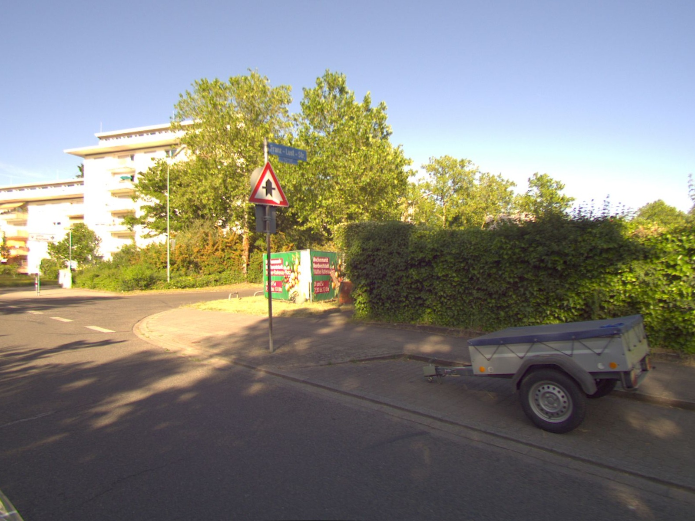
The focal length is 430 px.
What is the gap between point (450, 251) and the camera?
8.81m

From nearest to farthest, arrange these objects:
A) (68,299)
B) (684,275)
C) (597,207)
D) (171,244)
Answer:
(684,275) < (597,207) < (68,299) < (171,244)

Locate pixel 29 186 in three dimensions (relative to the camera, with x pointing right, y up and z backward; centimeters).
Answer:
(-5161, 1173, -6693)

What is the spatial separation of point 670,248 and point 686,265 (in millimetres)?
294

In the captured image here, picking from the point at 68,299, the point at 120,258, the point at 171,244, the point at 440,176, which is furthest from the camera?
the point at 440,176

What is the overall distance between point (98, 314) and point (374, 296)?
6911mm

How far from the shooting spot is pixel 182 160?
33.4 metres

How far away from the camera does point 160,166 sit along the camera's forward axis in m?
33.1

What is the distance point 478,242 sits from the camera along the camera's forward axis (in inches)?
338

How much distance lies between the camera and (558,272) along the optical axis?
7635mm

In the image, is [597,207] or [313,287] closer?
[597,207]

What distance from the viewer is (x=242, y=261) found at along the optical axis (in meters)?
30.7

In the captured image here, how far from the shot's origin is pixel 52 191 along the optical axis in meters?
63.6

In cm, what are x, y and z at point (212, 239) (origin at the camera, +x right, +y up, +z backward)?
(-955, 146, -3010)

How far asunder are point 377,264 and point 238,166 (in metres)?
24.1

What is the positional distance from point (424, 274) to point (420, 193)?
4067 cm

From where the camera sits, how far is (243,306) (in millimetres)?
11059

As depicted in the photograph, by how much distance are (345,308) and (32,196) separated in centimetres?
7503

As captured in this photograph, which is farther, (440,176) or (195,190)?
(440,176)

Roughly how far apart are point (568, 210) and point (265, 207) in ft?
128

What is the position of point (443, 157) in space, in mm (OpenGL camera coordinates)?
(11106, 11621, -51289)

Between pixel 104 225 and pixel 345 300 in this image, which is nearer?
pixel 345 300

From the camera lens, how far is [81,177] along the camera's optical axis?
6532cm
